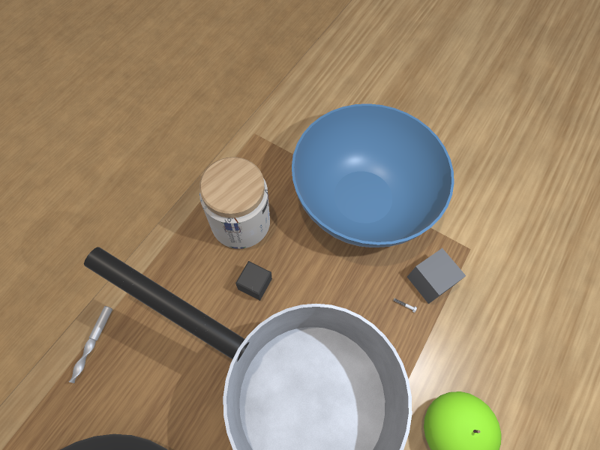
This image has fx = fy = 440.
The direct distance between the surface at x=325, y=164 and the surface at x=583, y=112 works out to 40.7cm.
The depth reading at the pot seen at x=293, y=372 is 48.7cm.
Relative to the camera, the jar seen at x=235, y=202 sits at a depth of 45.9cm.
